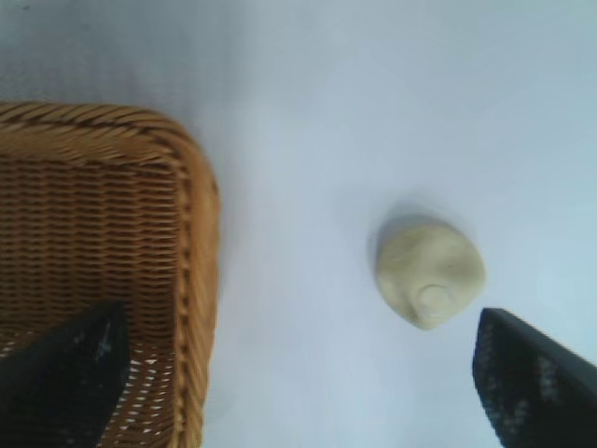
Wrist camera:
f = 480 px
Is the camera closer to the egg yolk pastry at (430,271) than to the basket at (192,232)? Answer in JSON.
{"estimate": false}

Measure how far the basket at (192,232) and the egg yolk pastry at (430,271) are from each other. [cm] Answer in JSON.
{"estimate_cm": 12.8}

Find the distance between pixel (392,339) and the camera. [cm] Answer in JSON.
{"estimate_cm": 31.4}

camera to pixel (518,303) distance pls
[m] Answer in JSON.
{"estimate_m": 0.300}

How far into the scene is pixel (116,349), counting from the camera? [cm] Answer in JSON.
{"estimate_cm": 11.1}

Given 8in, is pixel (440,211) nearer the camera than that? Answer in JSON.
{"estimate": false}

